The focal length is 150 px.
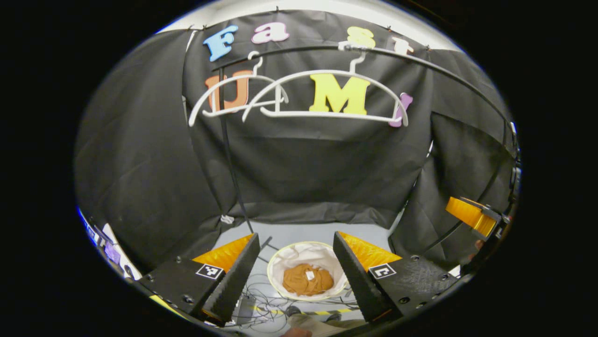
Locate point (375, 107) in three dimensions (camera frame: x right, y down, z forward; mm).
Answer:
(420, -385, 665)

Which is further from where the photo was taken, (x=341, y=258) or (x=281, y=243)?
(x=281, y=243)

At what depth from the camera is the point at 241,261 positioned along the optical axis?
3.60 inches

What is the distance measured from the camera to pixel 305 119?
28.91 inches

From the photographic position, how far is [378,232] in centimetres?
101.1

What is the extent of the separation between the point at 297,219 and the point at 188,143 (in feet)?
3.222

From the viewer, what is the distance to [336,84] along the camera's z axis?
0.609 metres

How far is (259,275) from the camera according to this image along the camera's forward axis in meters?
0.738

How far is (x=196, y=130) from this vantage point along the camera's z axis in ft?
2.407

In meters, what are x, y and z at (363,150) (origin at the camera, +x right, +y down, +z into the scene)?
(0.386, -0.136, 0.817)

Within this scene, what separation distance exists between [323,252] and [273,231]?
1.952 feet

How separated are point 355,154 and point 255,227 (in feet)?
3.286

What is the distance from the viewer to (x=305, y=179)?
3.134ft

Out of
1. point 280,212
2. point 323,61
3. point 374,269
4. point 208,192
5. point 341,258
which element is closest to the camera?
point 374,269

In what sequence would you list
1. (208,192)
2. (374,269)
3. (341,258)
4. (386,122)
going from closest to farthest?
(374,269) → (341,258) → (386,122) → (208,192)

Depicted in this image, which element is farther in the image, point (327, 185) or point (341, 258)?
point (327, 185)

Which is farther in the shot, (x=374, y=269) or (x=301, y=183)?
(x=301, y=183)

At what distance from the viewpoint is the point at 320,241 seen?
1003 mm

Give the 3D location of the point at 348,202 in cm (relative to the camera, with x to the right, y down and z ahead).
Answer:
(38.2, 28.3, 107.8)

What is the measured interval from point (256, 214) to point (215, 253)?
113.6 cm

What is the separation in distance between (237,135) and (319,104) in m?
0.497

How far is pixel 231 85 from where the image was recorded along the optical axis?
0.614 m

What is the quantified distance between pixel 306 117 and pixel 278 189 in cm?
57.4
